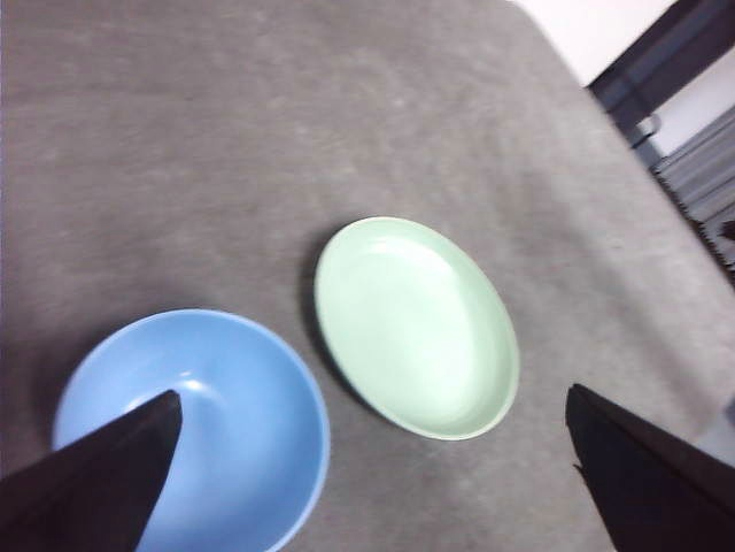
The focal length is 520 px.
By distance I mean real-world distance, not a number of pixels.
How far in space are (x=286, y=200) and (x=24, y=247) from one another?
19.6 centimetres

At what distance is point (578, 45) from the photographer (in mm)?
1169

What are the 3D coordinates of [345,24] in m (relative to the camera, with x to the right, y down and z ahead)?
(-0.038, -0.311, 0.646)

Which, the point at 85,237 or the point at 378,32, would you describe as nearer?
the point at 85,237

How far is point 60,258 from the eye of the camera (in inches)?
12.89

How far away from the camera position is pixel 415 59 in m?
0.701

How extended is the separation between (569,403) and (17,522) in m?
0.106

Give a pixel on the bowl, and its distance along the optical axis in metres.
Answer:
(219,427), 0.324 metres

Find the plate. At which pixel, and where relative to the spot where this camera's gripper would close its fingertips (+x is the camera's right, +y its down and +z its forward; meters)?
(416, 328), offset (0.034, 0.015, 0.332)

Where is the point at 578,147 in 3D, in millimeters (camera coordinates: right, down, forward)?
(327, -209, 849)

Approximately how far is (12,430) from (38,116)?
0.218m

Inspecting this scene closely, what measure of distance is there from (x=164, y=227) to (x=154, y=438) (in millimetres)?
296

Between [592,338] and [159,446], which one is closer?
[159,446]

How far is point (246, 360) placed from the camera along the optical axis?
0.329 meters

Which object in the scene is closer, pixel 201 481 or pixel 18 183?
pixel 201 481

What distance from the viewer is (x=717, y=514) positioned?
7.4 cm

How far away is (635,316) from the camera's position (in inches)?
26.60

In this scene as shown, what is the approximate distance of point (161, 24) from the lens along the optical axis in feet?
1.558

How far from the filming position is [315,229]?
453mm
